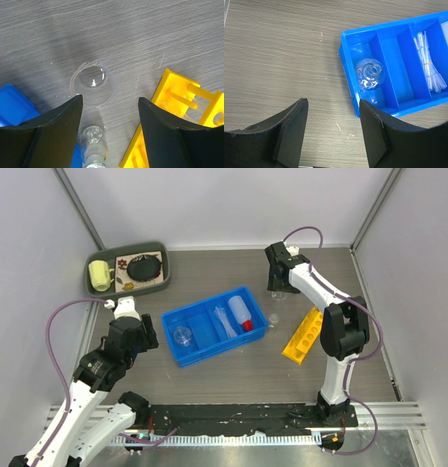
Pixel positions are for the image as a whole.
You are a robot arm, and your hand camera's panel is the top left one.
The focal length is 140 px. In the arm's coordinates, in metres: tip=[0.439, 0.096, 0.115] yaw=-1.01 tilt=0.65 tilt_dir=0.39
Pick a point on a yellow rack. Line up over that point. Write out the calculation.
Yellow rack: at (179, 106)
Where the gripper would land: (103, 81)
Gap right in the picture: about 0.147 m
Gap up in the picture: about -0.052 m
Picture right, in the arm's axes = (cos(yaw), sin(yaw)) = (cos(-1.01), sin(-1.01)) = (0.532, -0.847)
Picture up, in the arm's axes = (-sin(yaw), cos(yaw)) = (0.847, 0.532)
Move = gap right * picture right + gap up * picture up = 0.147 * (0.532, -0.847) + (-0.052) * (0.847, 0.532) = (0.034, -0.152) m
Target = tip + move = (0.439, 0.096) + (0.034, -0.152) = (0.473, -0.056) m
Length of the move = sqrt(0.034^2 + (-0.152)^2) = 0.156 m
Lined up before the move (within 0.02 m)? 0.156 >= 0.02, so no
